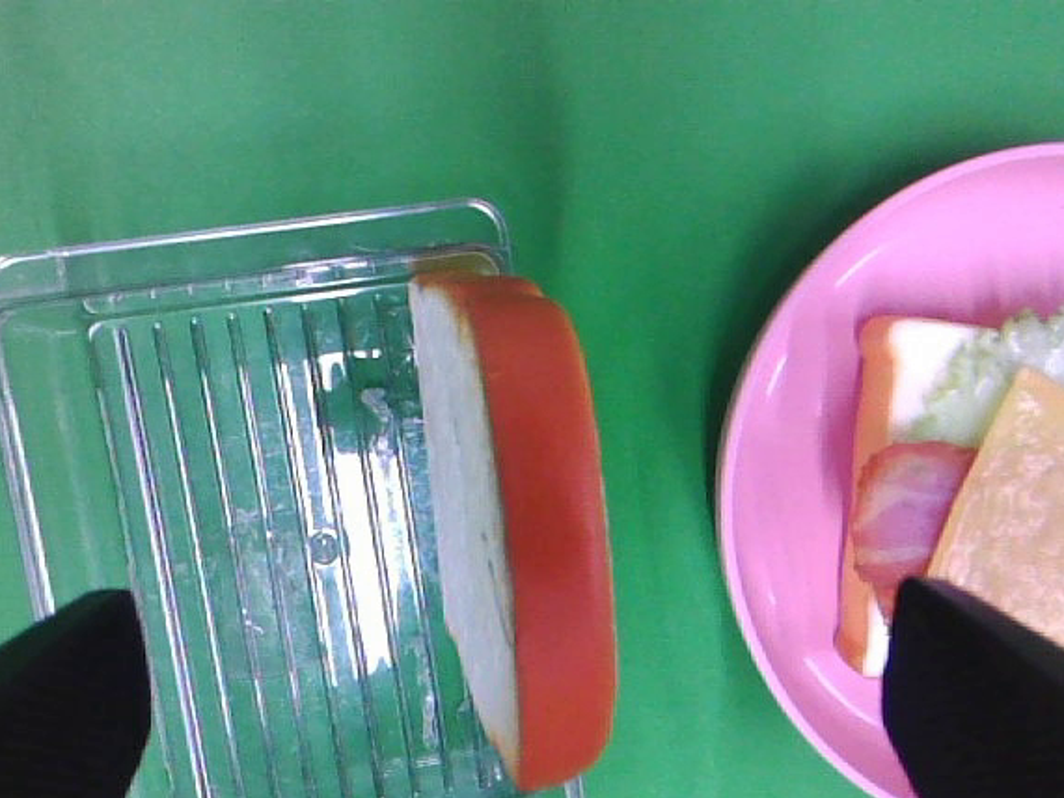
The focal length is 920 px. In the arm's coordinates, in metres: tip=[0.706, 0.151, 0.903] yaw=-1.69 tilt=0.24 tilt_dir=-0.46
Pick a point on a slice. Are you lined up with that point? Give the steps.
Slice: pixel (505, 386)
Spot straight below the gripper: (495, 564)
Gap right in the image ~ 0.002 m
Gap up in the image ~ 0.029 m
Image right, in the arm's axes = (cos(yaw), sin(yaw)) = (cos(-1.69), sin(-1.69)) = (-0.119, -0.993)
Image up, in the arm's axes = (-sin(yaw), cos(yaw)) = (0.993, -0.119)
Move = gap right * image right + gap up * image up = 0.002 * (-0.119, -0.993) + 0.029 * (0.993, -0.119) = (0.029, -0.005) m
Goal = tip + move = (0.706, 0.151) + (0.029, -0.005) = (0.735, 0.146) m
Distance to move = sqrt(0.029**2 + (-0.005)**2) = 0.029 m
Lined up (within 0.02 m)? 0.029 >= 0.02, so no
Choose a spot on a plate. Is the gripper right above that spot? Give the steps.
Plate: pixel (1007, 232)
Spot straight below the gripper: (495, 564)
Gap right in the image ~ 0.168 m
Gap up in the image ~ 0.064 m
Image right, in the arm's axes = (cos(yaw), sin(yaw)) = (cos(-1.69), sin(-1.69)) = (-0.119, -0.993)
Image up, in the arm's axes = (-sin(yaw), cos(yaw)) = (0.993, -0.119)
Move = gap right * image right + gap up * image up = 0.168 * (-0.119, -0.993) + 0.064 * (0.993, -0.119) = (0.044, -0.174) m
Goal = tip + move = (0.706, 0.151) + (0.044, -0.174) = (0.750, -0.023) m
Distance to move = sqrt(0.044**2 + (-0.174)**2) = 0.179 m
Lined up (within 0.02 m)? 0.179 >= 0.02, so no
